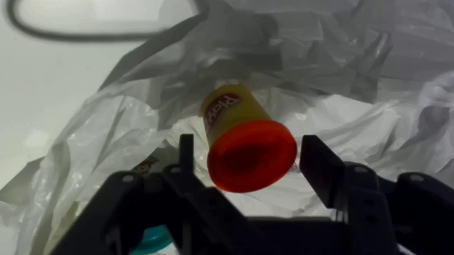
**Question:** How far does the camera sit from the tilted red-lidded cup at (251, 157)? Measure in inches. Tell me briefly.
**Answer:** The tilted red-lidded cup at (251, 157) appears at a camera distance of 6.8 inches.

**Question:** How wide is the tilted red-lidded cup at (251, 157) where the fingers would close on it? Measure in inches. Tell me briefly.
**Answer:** The estimated width of the tilted red-lidded cup at (251, 157) is 1.8 inches.

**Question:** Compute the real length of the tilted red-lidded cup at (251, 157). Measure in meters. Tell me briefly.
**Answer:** Measured along its longest side, the tilted red-lidded cup at (251, 157) is about 0.066 meters.

